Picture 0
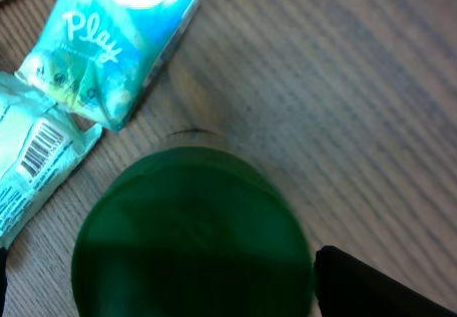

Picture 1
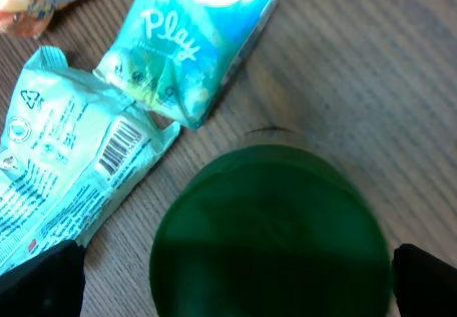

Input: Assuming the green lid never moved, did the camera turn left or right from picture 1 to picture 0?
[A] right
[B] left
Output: [A]
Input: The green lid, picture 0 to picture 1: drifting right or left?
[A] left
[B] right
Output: [B]
